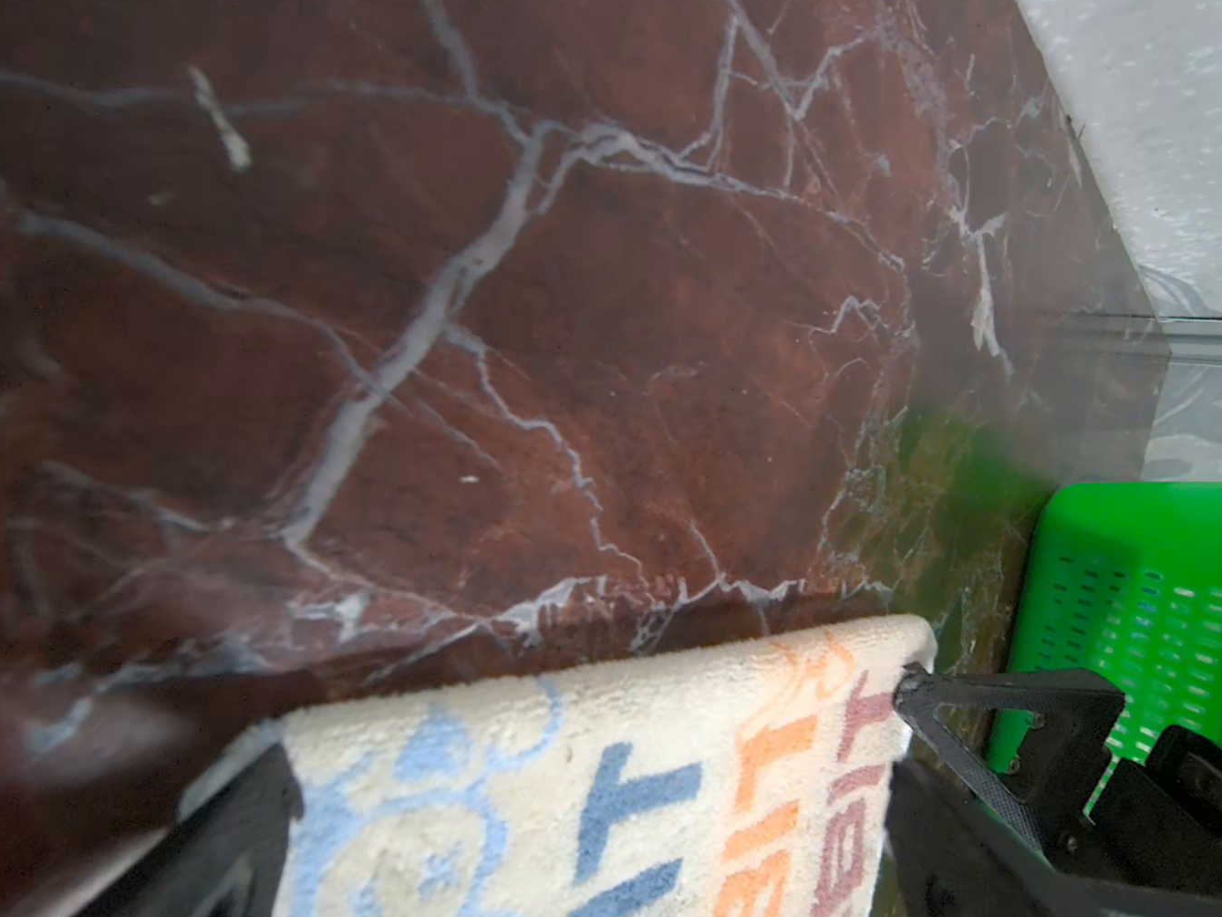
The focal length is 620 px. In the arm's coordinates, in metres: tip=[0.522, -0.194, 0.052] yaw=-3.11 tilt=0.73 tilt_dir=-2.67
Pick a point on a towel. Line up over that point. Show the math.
Towel: pixel (616, 825)
Going straight down, the gripper lands at: (474, 703)
Offset right in the image ~ 0.037 m
Offset up in the image ~ -0.044 m
Image right, in the arm's axes = (cos(yaw), sin(yaw)) = (cos(-3.11), sin(-3.11)) = (-1.000, -0.032)
Image up, in the arm's axes = (-sin(yaw), cos(yaw)) = (0.032, -1.000)
Move = offset right * image right + offset up * image up = 0.037 * (-1.000, -0.032) + (-0.044) * (0.032, -1.000) = (-0.038, 0.043) m
Goal = tip + move = (0.522, -0.194) + (-0.038, 0.043) = (0.484, -0.151) m
Length of the move = sqrt((-0.038)**2 + 0.043**2) = 0.057 m
Lined up before moving (within 0.02 m)? 0.057 >= 0.02, so no
